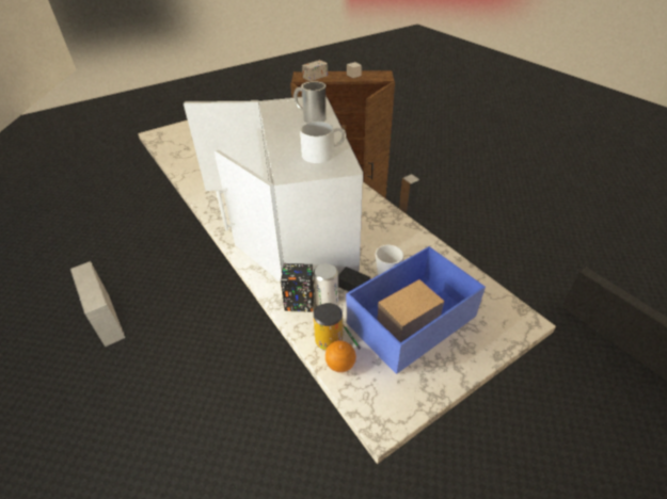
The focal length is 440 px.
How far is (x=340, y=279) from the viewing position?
1.262 meters

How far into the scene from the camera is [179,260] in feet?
8.886

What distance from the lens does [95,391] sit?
2050 millimetres

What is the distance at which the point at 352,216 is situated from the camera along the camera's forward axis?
3.896 feet

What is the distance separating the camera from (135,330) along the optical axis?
7.596 feet

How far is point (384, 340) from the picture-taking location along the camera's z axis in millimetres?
1046

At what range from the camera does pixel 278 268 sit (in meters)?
1.271

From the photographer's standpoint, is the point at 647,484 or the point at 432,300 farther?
the point at 647,484

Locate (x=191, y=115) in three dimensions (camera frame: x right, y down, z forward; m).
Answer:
(-0.478, -0.452, 1.468)

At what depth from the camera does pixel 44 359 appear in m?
2.186

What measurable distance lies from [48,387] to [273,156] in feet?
5.714

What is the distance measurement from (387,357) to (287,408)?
3.495ft

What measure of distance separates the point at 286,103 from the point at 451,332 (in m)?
0.883

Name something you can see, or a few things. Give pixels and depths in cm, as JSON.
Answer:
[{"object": "can", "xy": [328, 324], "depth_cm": 105.3}, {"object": "box", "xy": [351, 279], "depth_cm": 126.0}, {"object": "mug", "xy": [319, 145], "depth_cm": 111.4}]

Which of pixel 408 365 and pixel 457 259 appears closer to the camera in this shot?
pixel 408 365

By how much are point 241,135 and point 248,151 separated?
6.4 cm

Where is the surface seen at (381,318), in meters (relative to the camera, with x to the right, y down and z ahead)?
(0.127, 0.181, 1.141)

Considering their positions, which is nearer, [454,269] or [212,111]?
[454,269]
